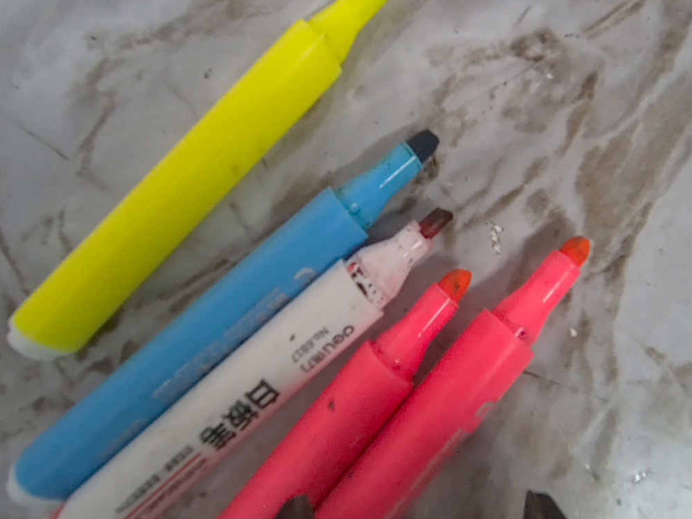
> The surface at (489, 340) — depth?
Its depth is about 9.5 cm.
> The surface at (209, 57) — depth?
Estimated at 12.9 cm.
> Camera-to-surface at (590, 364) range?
Depth: 10.0 cm.
